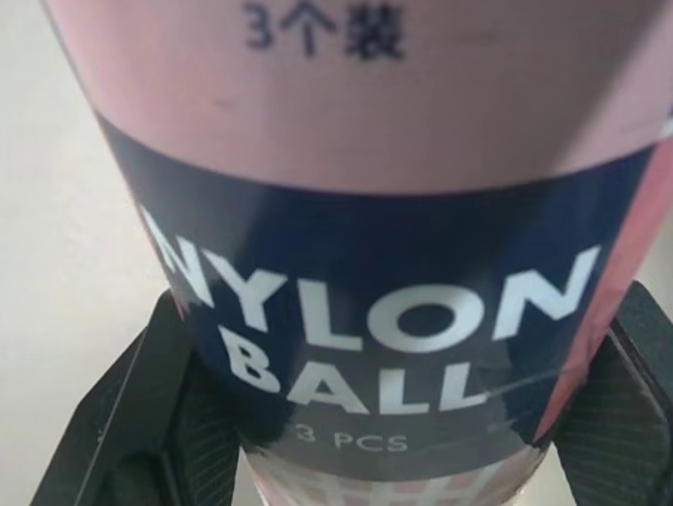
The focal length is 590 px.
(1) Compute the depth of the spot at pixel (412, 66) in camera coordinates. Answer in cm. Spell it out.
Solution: four centimetres
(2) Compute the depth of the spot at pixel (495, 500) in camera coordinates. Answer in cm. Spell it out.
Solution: eight centimetres
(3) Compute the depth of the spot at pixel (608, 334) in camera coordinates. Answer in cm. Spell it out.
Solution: seven centimetres
